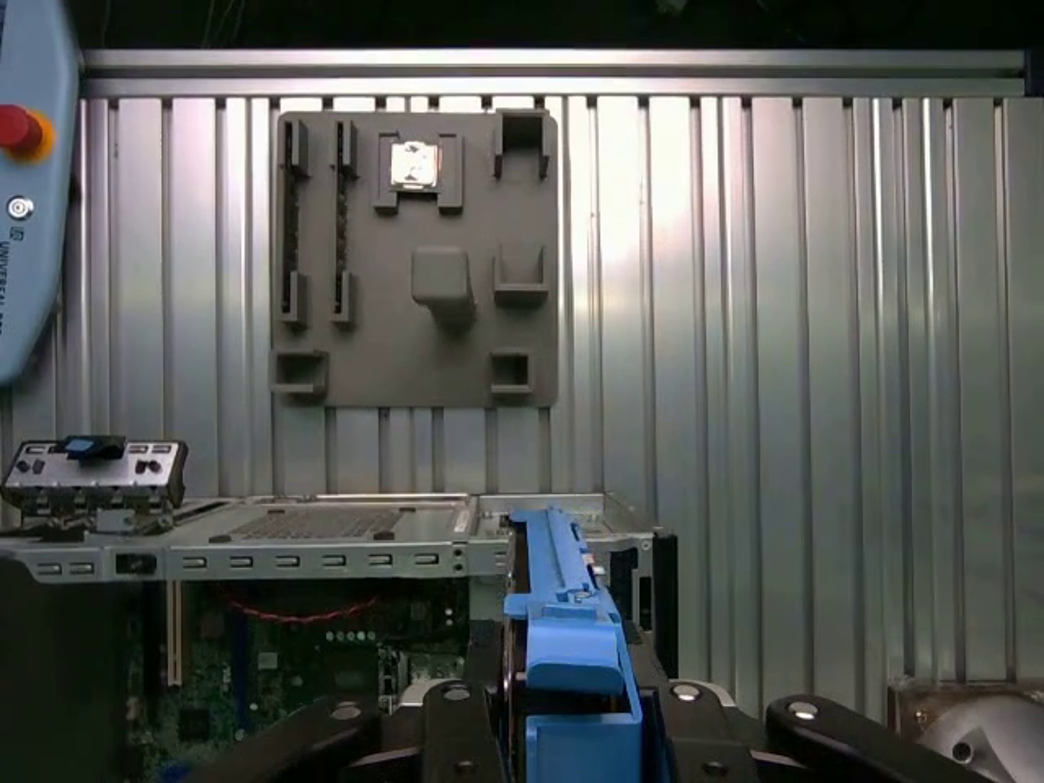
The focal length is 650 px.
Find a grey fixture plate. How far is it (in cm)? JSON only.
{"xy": [415, 263], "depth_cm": 33.7}
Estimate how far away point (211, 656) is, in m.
0.46
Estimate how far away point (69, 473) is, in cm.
34.2
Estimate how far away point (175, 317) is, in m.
0.48
